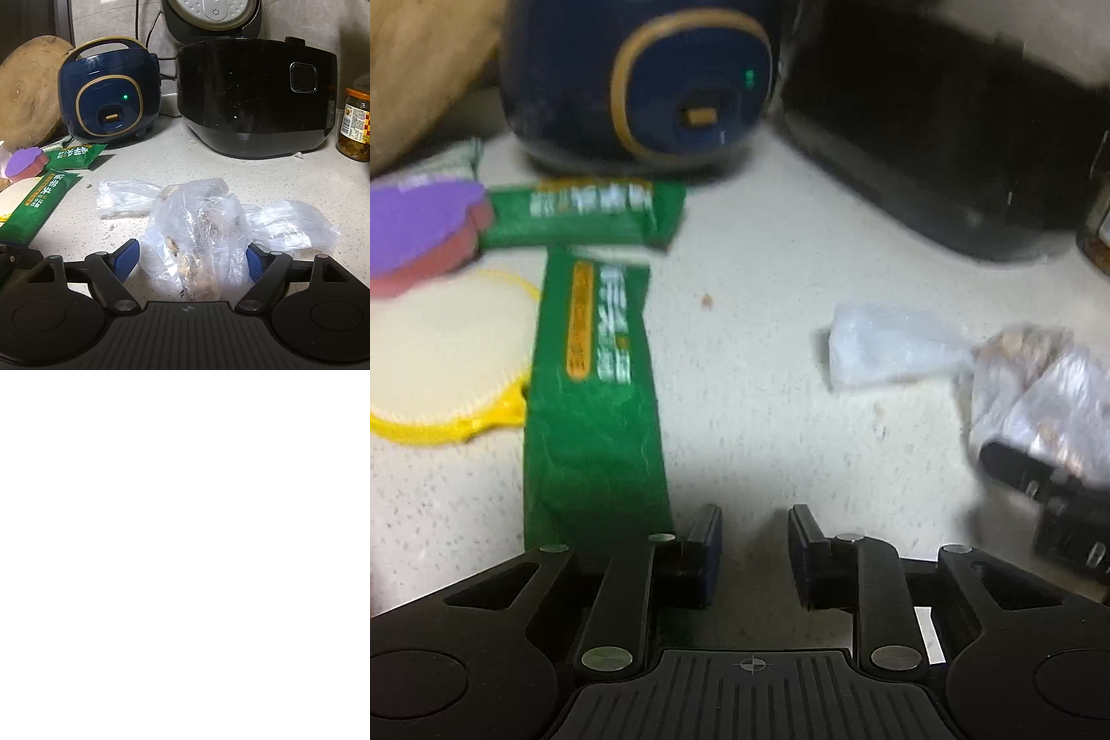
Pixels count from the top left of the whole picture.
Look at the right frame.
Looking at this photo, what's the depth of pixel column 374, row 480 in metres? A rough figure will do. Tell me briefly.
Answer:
0.16 metres or so.
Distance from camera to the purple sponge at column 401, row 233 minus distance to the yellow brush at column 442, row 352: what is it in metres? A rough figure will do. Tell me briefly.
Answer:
Looks like 0.03 metres.
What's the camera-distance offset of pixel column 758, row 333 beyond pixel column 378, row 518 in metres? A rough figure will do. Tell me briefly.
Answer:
My estimate is 0.10 metres.
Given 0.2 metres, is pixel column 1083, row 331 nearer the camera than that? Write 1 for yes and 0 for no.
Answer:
0
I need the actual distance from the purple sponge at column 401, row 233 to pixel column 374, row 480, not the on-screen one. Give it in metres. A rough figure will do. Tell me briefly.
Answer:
Close to 0.14 metres.
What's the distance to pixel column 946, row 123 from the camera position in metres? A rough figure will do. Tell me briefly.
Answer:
Maybe 0.28 metres.
